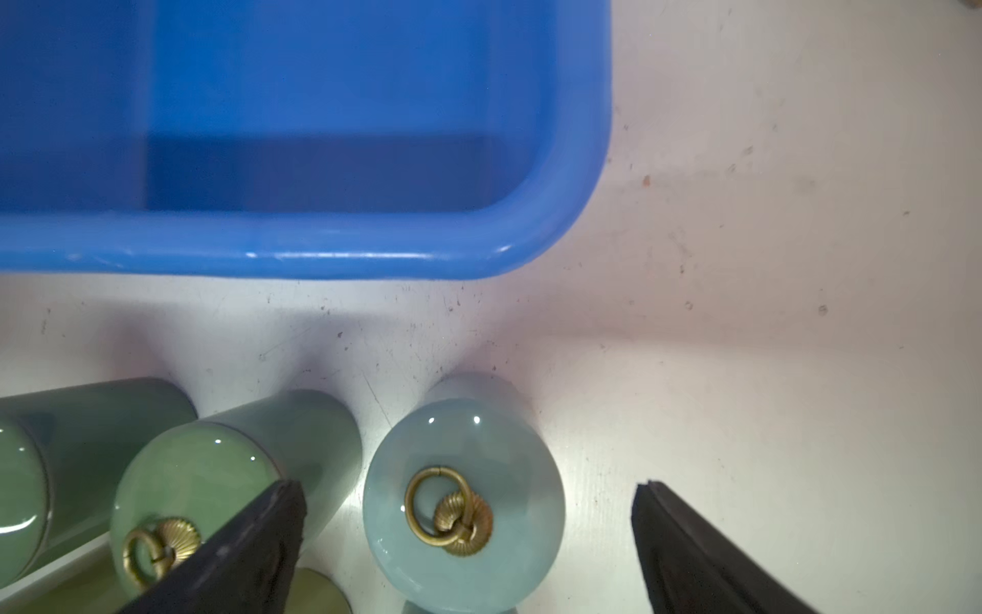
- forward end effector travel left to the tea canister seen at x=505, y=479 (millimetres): 26
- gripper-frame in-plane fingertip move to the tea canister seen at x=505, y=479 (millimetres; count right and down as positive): [+10, +23]
